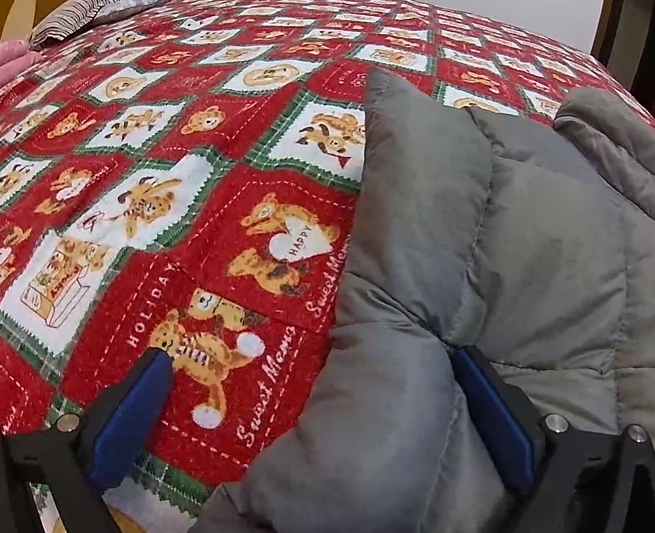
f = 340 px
Operator: Distance of pixel x=371, y=412 from the lens?
[A] 7.6 cm
[B] 3.5 cm
Robot: A
Operator: What is the distance between the camera and pixel x=526, y=70?
[A] 61.5 cm
[B] 35.9 cm
Robot: B
Operator: please estimate depth for pixel x=485, y=81
[A] 27.5 cm
[B] 51.3 cm
[C] 14.8 cm
Robot: A
Operator: Please report the distance between the lens and pixel x=177, y=311.
[A] 11.7 cm
[B] 24.4 cm
[C] 35.1 cm
[D] 16.9 cm
Robot: A
Operator: Judge whether pixel x=236, y=129 lies more than 50 cm away from the camera.
[A] No
[B] Yes
Robot: A
Operator: Camera distance of pixel x=143, y=322?
[A] 6.5 cm
[B] 11.1 cm
[C] 18.9 cm
Robot: B
Operator: What's the depth of pixel x=157, y=121 in this frame?
[A] 22.0 cm
[B] 13.3 cm
[C] 8.1 cm
Robot: A
